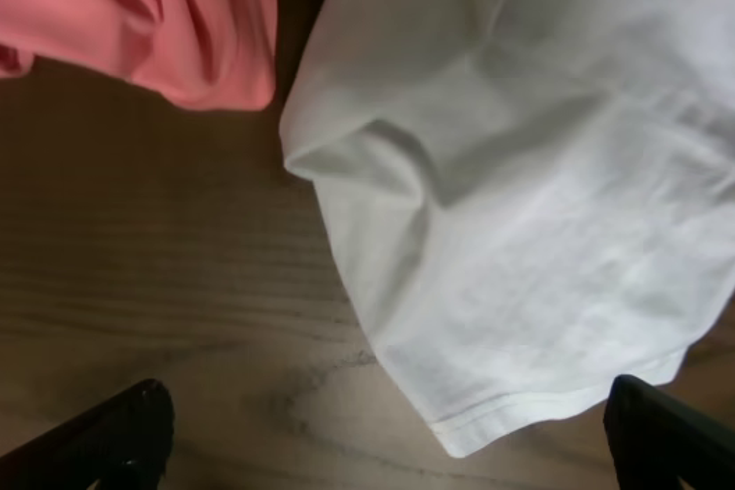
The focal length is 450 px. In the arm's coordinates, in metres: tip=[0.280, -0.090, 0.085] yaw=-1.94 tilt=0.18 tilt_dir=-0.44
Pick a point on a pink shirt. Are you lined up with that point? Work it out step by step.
Pink shirt: at (141, 38)
Going straight down, the gripper lands at: (374, 259)
Gap right in the image ≈ -0.075 m
Gap up in the image ≈ 0.080 m
Image right, in the arm's axes = (cos(yaw), sin(yaw)) = (cos(-1.94), sin(-1.94)) = (-0.361, -0.933)
Image up, in the arm's axes = (-sin(yaw), cos(yaw)) = (0.933, -0.361)
Move = gap right × image right + gap up × image up = -0.075 × (-0.361, -0.933) + 0.080 × (0.933, -0.361) = (0.102, 0.041) m
Target = tip + move = (0.280, -0.090) + (0.102, 0.041) = (0.382, -0.049) m
Length of the move = √(0.102² + 0.041²) = 0.110 m
Lined up (within 0.02 m)? 0.110 ≥ 0.02, so no
